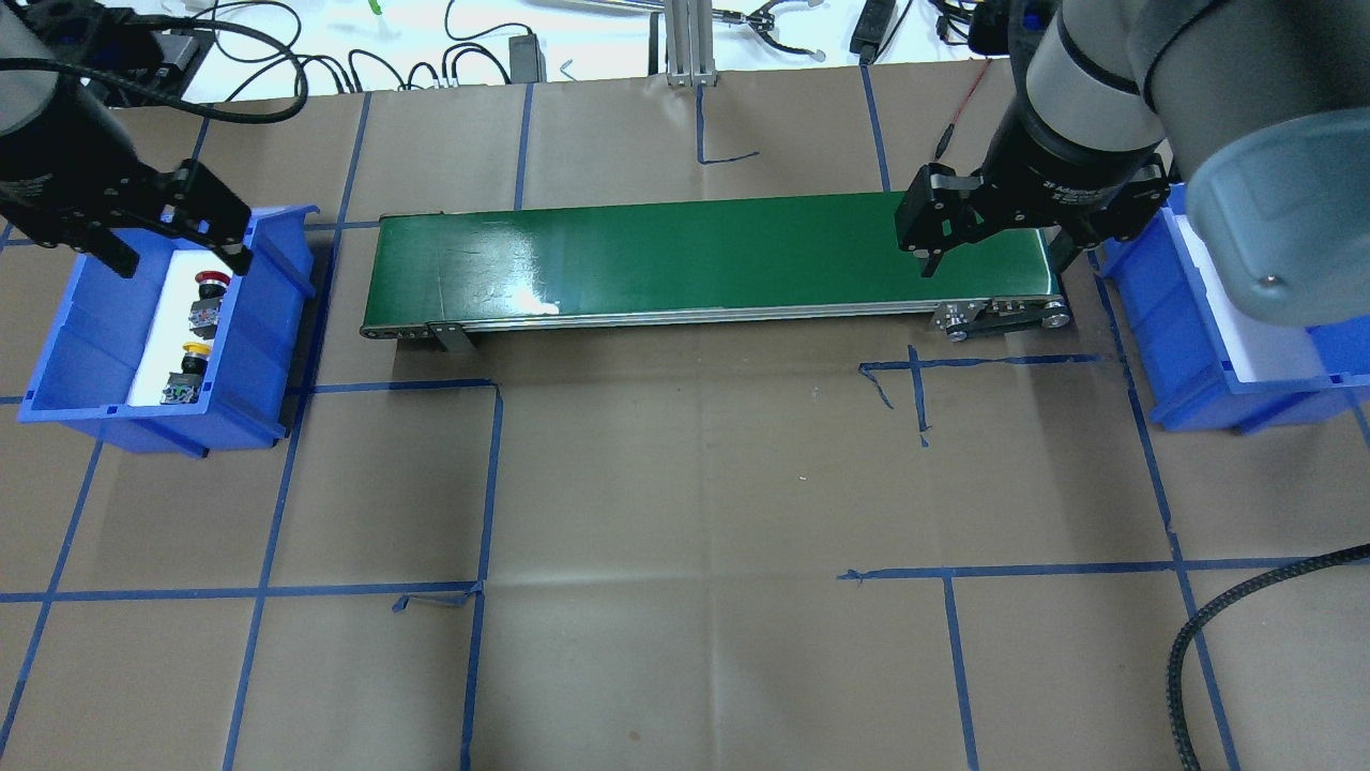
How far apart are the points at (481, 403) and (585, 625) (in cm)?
28.9
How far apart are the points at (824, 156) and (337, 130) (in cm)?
70.1
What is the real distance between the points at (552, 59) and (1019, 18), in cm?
97.2
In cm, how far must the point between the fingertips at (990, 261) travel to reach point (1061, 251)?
4.6
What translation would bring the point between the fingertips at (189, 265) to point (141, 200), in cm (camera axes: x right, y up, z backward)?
2.6, 2.8, 8.6
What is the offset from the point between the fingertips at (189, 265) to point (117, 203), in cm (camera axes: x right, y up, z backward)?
1.3, 2.5, 9.0
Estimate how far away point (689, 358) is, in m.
0.899
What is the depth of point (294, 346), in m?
0.914
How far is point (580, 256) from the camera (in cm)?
88.0
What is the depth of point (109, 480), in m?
0.869
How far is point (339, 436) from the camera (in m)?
0.876
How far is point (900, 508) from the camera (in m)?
0.806
